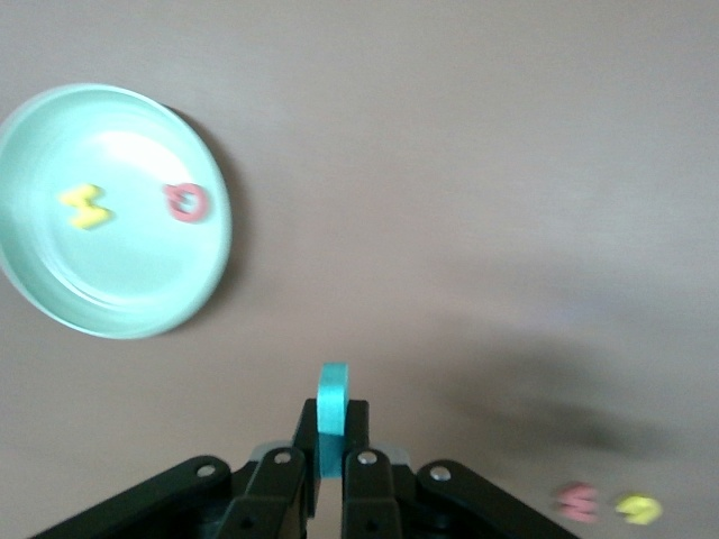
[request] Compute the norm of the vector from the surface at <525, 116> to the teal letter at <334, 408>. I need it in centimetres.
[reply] Roughly 28.9 centimetres
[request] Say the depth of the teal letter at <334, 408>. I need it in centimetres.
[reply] Roughly 13.6 centimetres
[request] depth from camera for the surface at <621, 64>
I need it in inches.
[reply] Roughly 12.7 inches
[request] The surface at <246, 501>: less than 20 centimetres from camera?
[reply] Yes
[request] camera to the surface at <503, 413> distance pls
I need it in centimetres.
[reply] Roughly 38.1 centimetres
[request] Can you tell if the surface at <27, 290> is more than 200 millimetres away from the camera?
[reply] Yes
